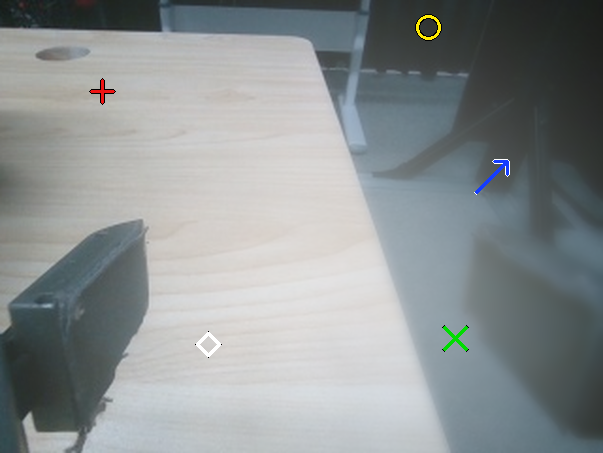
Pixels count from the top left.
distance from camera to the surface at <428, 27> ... 2.05 m
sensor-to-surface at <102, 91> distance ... 0.32 m
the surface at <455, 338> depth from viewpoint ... 0.90 m
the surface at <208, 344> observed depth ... 0.15 m
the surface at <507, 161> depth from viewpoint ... 1.30 m
